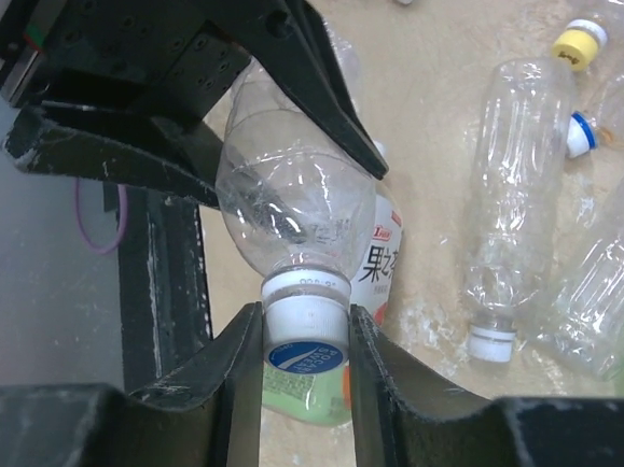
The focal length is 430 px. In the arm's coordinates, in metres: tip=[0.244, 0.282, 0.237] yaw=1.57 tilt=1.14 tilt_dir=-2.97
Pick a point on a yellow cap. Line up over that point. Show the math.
Yellow cap: pixel (576, 45)
Spot straight below the gripper: (308, 315)
Error right in the picture ~ 0.139 m
Error up in the picture ~ 0.204 m
Picture right, in the arm's axes = (cos(yaw), sin(yaw)) = (cos(1.57), sin(1.57)) = (0.001, 1.000)
Picture up, in the arm's axes = (-sin(yaw), cos(yaw)) = (-1.000, 0.001)
Move = error right * picture right + error up * picture up = 0.139 * (0.001, 1.000) + 0.204 * (-1.000, 0.001) = (-0.204, 0.139) m
New position = tip + move = (0.244, 0.282) + (-0.204, 0.139) = (0.040, 0.421) m
Length of the move = sqrt((-0.204)**2 + 0.139**2) = 0.247 m
Lined up before moving (within 0.02 m)? 0.247 >= 0.02, so no
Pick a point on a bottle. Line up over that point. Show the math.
Bottle: pixel (527, 102)
Spot straight below the gripper: (308, 315)
Error right in the picture ~ 0.100 m
Error up in the picture ~ 0.153 m
Picture right, in the arm's axes = (cos(yaw), sin(yaw)) = (cos(1.57), sin(1.57)) = (0.001, 1.000)
Picture up, in the arm's axes = (-sin(yaw), cos(yaw)) = (-1.000, 0.001)
Move = error right * picture right + error up * picture up = 0.100 * (0.001, 1.000) + 0.153 * (-1.000, 0.001) = (-0.153, 0.100) m
New position = tip + move = (0.244, 0.282) + (-0.153, 0.100) = (0.091, 0.382) m
Length of the move = sqrt((-0.153)**2 + 0.100**2) = 0.183 m
Lined up before moving (within 0.02 m)? 0.183 >= 0.02, so no
